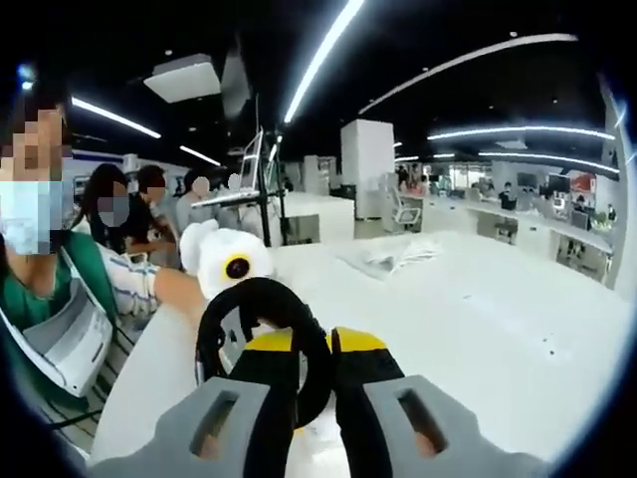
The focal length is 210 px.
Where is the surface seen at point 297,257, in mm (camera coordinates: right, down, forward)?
(-52, 54, 594)

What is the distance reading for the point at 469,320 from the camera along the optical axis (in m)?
0.26

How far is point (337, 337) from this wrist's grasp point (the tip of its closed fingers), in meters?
0.03

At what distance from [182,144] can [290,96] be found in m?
3.01

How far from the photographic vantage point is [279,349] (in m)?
0.09

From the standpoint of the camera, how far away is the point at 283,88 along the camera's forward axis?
9.726 feet

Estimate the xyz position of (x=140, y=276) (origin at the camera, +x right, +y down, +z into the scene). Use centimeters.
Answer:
(-39.2, 8.5, 34.7)

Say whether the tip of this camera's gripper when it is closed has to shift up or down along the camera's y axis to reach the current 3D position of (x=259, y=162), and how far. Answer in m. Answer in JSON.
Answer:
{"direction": "up", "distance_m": 0.359}

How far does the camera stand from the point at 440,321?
0.901 feet

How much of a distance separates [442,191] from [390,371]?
4.38 metres

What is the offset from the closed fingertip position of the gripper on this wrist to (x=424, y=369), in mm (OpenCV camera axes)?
(118, 101, 63)

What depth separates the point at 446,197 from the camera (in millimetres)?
3260

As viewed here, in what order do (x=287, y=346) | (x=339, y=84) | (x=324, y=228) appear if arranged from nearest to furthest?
(x=287, y=346) < (x=324, y=228) < (x=339, y=84)

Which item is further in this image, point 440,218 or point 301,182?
point 301,182

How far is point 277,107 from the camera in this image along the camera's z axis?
3.73 meters

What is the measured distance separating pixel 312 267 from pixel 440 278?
31.2 centimetres

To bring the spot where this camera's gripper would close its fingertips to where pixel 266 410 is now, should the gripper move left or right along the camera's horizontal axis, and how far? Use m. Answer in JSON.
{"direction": "left", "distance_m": 0.026}

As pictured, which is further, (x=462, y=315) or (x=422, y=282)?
(x=422, y=282)

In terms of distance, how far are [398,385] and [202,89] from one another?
3.46 metres

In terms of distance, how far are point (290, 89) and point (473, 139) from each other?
173.05 inches

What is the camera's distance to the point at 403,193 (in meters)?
3.52

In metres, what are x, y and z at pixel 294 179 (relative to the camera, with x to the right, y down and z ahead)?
(-0.573, -1.562, 5.453)

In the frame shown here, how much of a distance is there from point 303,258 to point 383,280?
241 mm

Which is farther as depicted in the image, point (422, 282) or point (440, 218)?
point (440, 218)

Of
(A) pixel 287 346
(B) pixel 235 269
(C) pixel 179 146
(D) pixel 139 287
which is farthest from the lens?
(C) pixel 179 146

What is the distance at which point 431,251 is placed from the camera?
0.52m

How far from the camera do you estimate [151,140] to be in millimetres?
3606
